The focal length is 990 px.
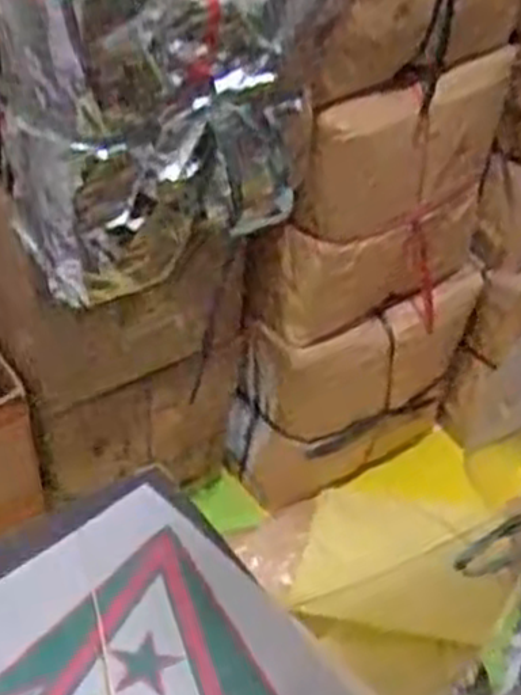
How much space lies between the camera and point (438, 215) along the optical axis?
5.161 ft

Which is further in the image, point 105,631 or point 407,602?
point 407,602

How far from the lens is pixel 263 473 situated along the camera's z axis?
1.826 metres

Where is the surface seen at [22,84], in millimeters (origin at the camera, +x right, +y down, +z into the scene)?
(-262, -288, 1082)

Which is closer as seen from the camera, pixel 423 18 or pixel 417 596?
pixel 423 18

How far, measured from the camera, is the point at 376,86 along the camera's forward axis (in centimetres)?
135.7

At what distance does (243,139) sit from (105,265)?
223 millimetres

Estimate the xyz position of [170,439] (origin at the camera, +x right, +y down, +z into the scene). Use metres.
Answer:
(-0.158, 0.160, 1.714)

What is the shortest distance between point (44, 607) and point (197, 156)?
1.832 feet

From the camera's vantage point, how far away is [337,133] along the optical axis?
1.339m

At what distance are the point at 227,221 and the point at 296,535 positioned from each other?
674mm

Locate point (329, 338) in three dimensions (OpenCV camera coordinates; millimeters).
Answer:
(107, -13, 1593)

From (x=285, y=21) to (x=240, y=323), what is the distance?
1.775 ft

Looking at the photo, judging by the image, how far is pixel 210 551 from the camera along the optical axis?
2.724ft

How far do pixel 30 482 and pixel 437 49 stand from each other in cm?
82.7

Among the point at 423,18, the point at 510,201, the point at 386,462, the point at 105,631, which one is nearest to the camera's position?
the point at 105,631

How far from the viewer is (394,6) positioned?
50.69 inches

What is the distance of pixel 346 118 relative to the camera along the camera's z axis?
1.345 meters

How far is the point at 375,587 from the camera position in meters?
1.654

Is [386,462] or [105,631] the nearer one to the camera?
[105,631]

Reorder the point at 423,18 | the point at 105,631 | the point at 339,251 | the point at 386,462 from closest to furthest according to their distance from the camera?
the point at 105,631 → the point at 423,18 → the point at 339,251 → the point at 386,462

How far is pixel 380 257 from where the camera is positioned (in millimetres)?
1531

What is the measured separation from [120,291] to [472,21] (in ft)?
1.991
